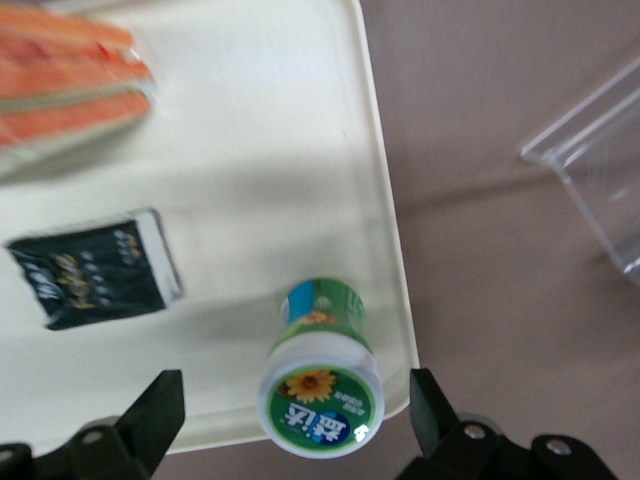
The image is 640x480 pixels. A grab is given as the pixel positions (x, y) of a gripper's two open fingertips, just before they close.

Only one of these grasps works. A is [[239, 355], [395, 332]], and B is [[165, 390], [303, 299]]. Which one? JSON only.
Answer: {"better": "A", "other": "slips"}

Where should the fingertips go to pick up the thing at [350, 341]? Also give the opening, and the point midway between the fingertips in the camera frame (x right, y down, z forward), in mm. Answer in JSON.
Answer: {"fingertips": [[243, 364], [398, 367]], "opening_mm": 76, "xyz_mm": [-2, 61, 188]}

